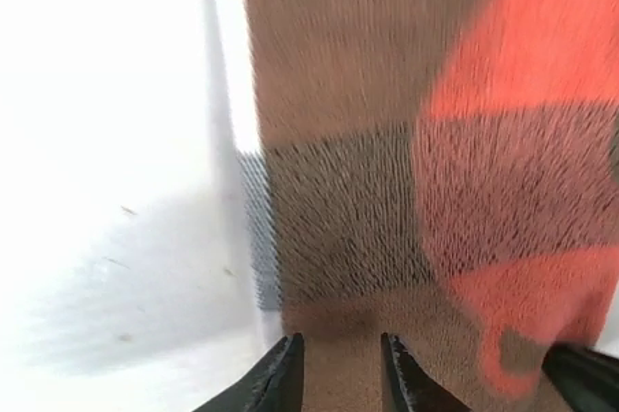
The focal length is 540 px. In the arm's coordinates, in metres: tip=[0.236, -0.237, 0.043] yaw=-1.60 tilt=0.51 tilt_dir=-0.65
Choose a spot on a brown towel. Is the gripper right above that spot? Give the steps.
Brown towel: at (463, 110)
Going straight down, the gripper lands at: (328, 310)
Gap right in the picture ≈ 0.040 m
Gap up in the picture ≈ 0.058 m
Picture right, in the arm's axes = (cos(yaw), sin(yaw)) = (cos(-1.60), sin(-1.60)) = (-0.029, -1.000)
Picture up, in the arm's axes = (-sin(yaw), cos(yaw)) = (1.000, -0.029)
Move = gap right * picture right + gap up * picture up = 0.040 * (-0.029, -1.000) + 0.058 * (1.000, -0.029) = (0.057, -0.042) m
New position = tip + move = (0.236, -0.237) + (0.057, -0.042) = (0.293, -0.279) m
Length of the move = sqrt(0.057^2 + (-0.042)^2) = 0.071 m
Lined up (within 0.02 m)? 0.071 >= 0.02, so no
